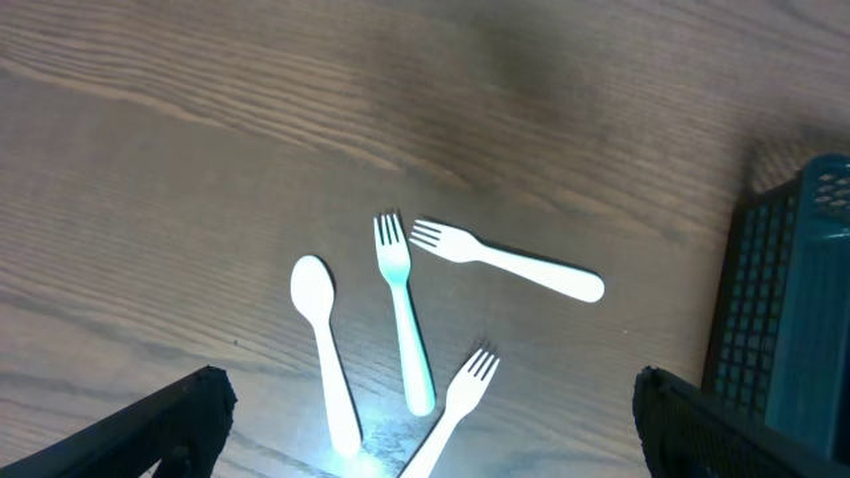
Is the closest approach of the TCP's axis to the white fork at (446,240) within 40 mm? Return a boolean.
False

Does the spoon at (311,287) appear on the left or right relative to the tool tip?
Left

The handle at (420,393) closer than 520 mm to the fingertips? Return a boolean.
True

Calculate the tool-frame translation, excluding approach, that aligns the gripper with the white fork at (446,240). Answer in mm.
15 mm to the right, then 85 mm down

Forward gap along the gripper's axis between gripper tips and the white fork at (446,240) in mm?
247 mm

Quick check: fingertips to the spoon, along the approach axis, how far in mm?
227 mm

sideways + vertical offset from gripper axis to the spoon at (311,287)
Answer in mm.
95 mm to the left, then 117 mm down

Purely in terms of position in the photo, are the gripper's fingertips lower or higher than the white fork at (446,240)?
Lower

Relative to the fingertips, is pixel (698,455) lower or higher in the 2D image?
Lower

